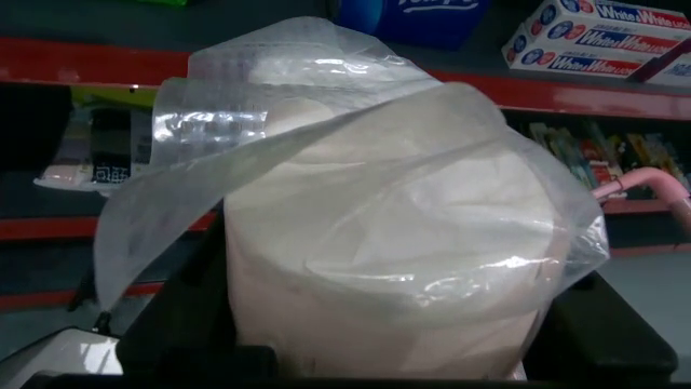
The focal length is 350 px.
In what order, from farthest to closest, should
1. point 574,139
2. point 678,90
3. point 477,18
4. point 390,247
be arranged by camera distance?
point 574,139
point 678,90
point 477,18
point 390,247

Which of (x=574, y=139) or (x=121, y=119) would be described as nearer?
(x=121, y=119)

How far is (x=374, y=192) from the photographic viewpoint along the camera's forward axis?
3.04 inches

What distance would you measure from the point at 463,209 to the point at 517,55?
1.520 ft

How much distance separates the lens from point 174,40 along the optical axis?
14.26 inches

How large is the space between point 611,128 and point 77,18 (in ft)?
4.818

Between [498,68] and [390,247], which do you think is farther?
[498,68]

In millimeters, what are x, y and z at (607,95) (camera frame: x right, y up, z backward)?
(390, 141, -517)

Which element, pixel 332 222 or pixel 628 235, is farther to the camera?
pixel 628 235

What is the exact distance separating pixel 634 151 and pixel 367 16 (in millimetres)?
1238

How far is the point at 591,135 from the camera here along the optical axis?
114.1cm

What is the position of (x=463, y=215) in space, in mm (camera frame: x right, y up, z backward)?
(26, -5, -76)

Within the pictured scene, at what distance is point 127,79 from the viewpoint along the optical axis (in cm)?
35.8

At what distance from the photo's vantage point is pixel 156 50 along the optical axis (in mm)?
351

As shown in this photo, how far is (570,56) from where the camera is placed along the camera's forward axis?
467mm

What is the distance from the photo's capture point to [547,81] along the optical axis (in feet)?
1.577

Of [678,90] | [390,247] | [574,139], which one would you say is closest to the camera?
[390,247]

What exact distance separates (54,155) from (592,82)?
3.056ft

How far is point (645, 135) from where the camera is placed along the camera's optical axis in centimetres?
125.8

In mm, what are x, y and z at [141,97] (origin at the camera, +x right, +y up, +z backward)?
(-406, 192, -726)

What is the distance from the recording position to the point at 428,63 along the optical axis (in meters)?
0.436

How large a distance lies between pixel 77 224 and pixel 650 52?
98.6 centimetres

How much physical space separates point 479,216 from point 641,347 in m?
0.039
